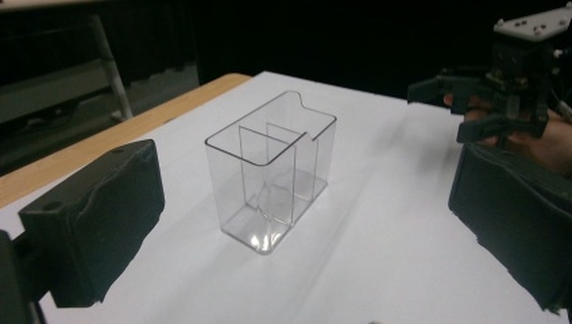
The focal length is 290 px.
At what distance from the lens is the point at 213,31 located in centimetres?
126.0

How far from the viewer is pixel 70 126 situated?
5.419ft

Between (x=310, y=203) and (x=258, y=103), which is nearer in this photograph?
(x=310, y=203)

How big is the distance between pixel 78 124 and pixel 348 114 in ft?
5.72

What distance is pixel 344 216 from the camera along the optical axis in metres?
0.30

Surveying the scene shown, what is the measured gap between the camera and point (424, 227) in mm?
291

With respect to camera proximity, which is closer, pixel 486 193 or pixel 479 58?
pixel 486 193

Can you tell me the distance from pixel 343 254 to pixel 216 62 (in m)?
1.26

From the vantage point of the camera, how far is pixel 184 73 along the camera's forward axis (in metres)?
2.35

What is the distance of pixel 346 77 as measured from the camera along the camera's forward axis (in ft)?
3.09

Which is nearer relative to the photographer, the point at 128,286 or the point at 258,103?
the point at 128,286

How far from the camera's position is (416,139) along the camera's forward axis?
0.43 metres

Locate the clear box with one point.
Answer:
[270, 177]

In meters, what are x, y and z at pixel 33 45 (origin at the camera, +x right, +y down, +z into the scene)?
(-1.203, -0.555, 1.387)

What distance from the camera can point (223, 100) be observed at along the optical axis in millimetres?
538

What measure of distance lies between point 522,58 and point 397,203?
0.618 ft

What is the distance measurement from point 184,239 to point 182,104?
1.128 ft

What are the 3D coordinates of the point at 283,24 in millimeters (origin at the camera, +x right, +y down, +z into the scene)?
(-2, -480, 1025)
